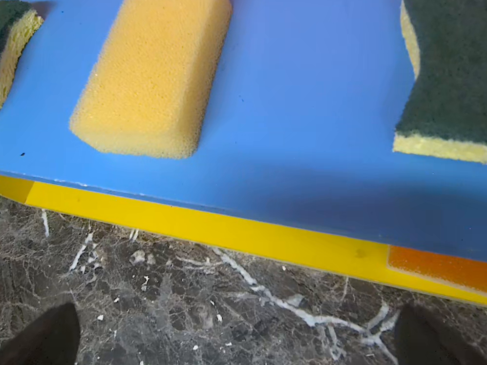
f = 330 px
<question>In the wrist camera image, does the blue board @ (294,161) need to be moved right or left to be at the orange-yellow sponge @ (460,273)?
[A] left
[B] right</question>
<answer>B</answer>
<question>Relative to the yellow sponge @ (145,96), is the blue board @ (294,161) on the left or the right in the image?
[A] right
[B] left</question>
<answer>A</answer>
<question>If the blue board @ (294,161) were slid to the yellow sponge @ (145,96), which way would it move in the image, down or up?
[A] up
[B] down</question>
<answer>A</answer>
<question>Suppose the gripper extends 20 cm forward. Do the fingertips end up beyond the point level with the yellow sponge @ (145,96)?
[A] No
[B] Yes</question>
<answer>B</answer>
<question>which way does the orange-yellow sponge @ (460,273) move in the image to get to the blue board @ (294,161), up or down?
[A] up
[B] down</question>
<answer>A</answer>
